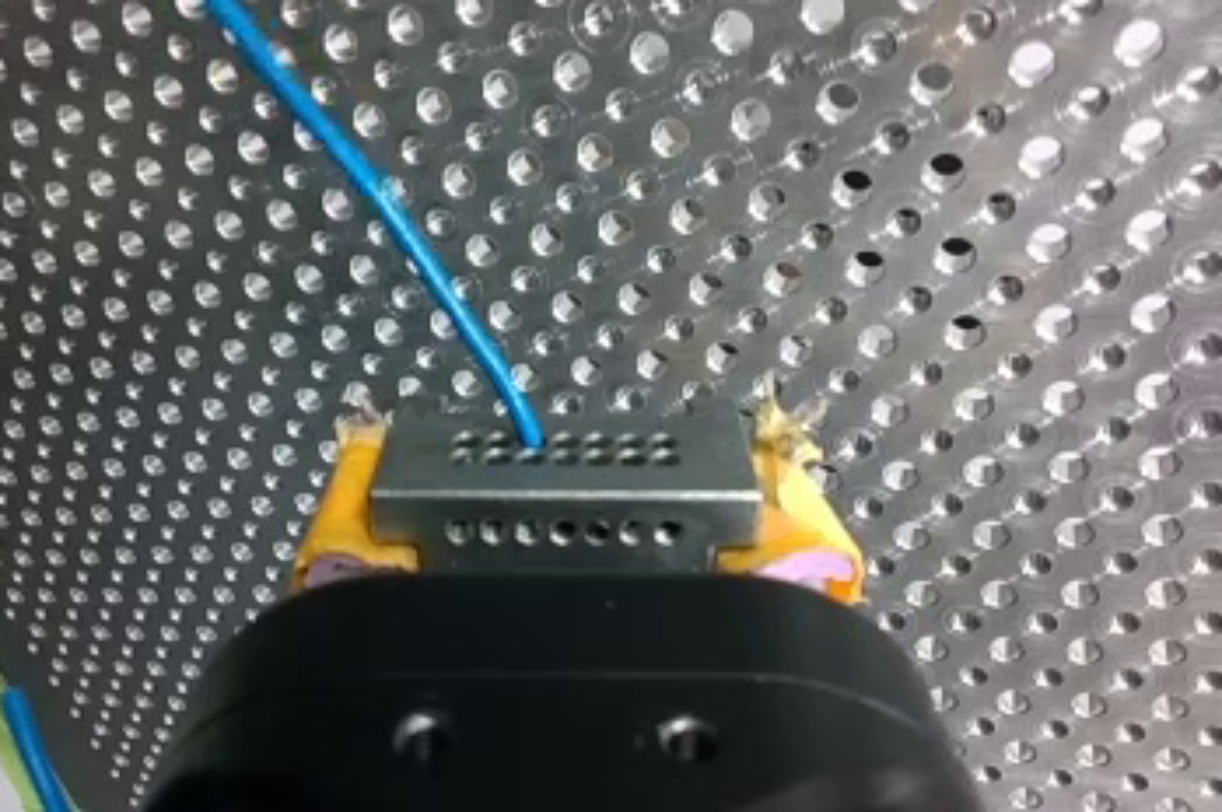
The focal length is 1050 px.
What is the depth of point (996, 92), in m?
0.22
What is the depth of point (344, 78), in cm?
27.5
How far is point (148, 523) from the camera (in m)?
0.41
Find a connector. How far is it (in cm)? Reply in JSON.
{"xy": [558, 519], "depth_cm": 11.8}
